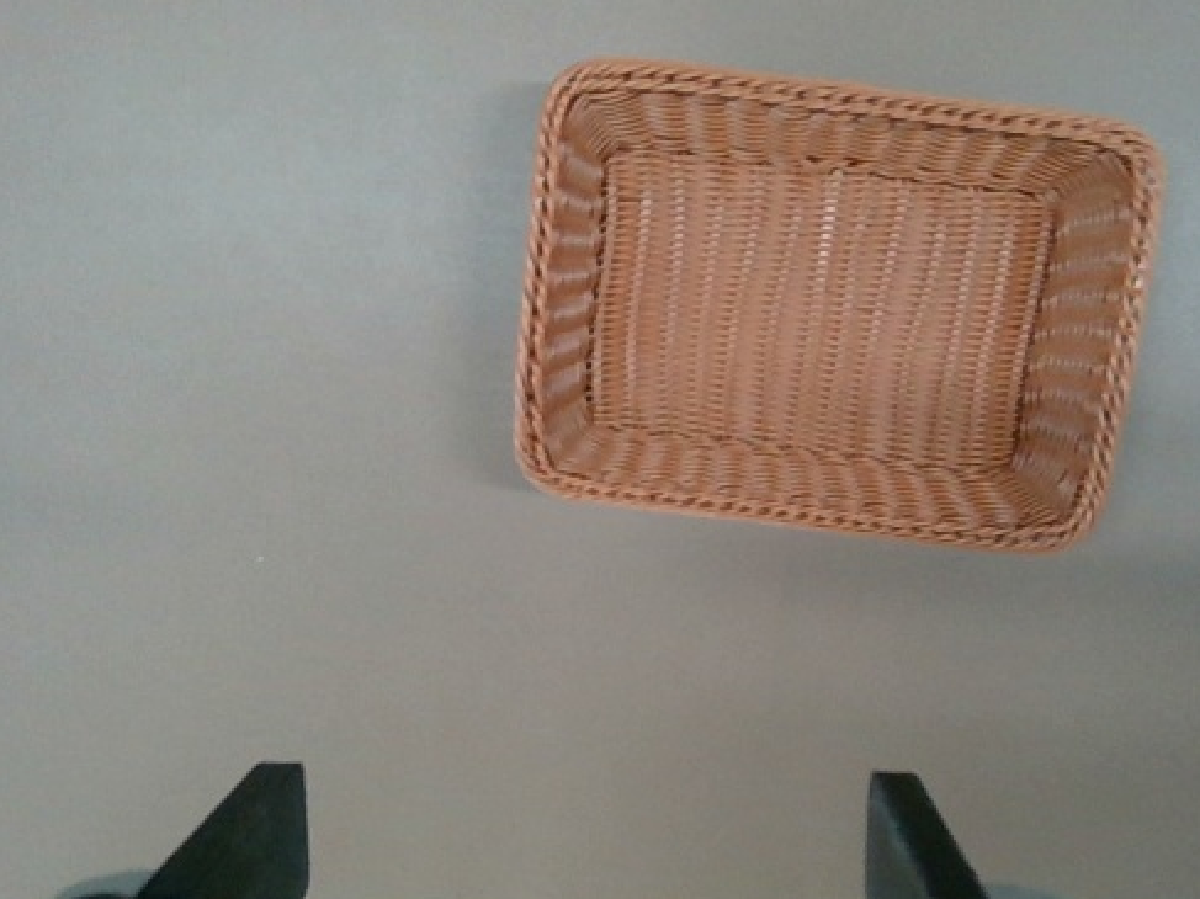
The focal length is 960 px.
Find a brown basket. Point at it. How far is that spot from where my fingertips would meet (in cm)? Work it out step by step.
Where the fingertips would meet: pixel (588, 824), depth ≈ 16.4 cm
Brown basket: pixel (846, 306), depth ≈ 59.8 cm
Forward = object depth − fingertip depth = 59.8 − 16.4 = 43.4 cm
Right of the fingertips ≈ 13.4 cm
Down from the fingertips ≈ -16.1 cm
Straight-line distance = √(forward² + right² + down²) = √(43.4² + 13.4² + (-16.1)²) = 48.2 cm
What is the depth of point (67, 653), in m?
0.652
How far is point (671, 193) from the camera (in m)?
0.586
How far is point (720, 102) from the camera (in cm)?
52.9
